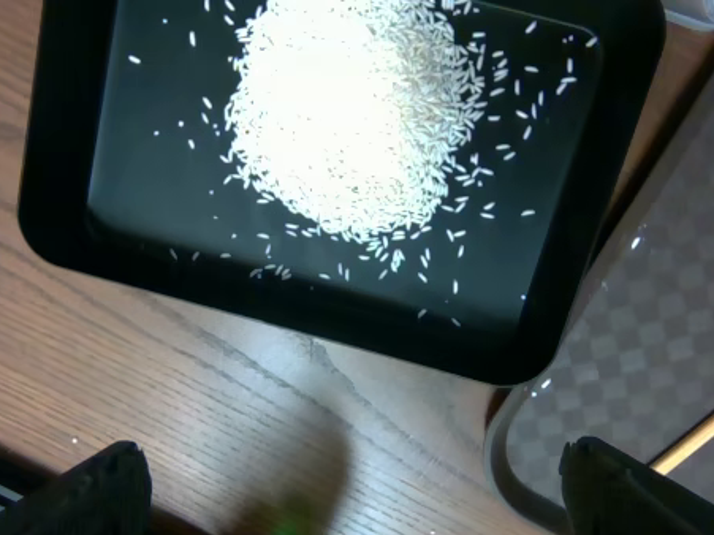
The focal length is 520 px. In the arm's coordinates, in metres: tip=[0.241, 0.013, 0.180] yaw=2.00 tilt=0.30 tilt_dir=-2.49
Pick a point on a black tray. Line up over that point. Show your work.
Black tray: at (119, 206)
Where the gripper would land: (373, 293)
Gap right in the image ≈ -0.142 m
Gap up in the image ≈ 0.045 m
Image right, in the arm's axes = (cos(yaw), sin(yaw)) = (cos(2.00), sin(2.00)) = (-0.416, 0.909)
Image up, in the arm's axes = (-sin(yaw), cos(yaw)) = (-0.909, -0.416)
Move = gap right × image right + gap up × image up = -0.142 × (-0.416, 0.909) + 0.045 × (-0.909, -0.416) = (0.018, -0.148) m
Goal = tip + move = (0.241, 0.013) + (0.018, -0.148) = (0.259, -0.135) m
Length of the move = √(0.018² + (-0.148)²) = 0.149 m
Lined up before the move (within 0.02 m)? 0.149 ≥ 0.02, so no
